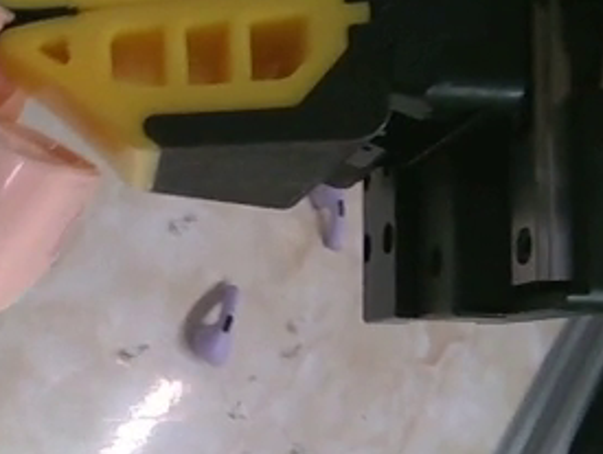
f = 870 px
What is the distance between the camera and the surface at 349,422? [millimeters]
The surface at 349,422 sits about 383 millimeters away.
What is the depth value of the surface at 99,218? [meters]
Maybe 0.307 meters.
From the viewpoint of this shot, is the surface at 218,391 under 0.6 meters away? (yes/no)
yes
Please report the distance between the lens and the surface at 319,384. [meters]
0.373 meters.
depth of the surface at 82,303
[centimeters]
Roughly 29.9 centimeters.
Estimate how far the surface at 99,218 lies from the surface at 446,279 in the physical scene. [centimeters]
Around 17.7 centimeters, point to point.
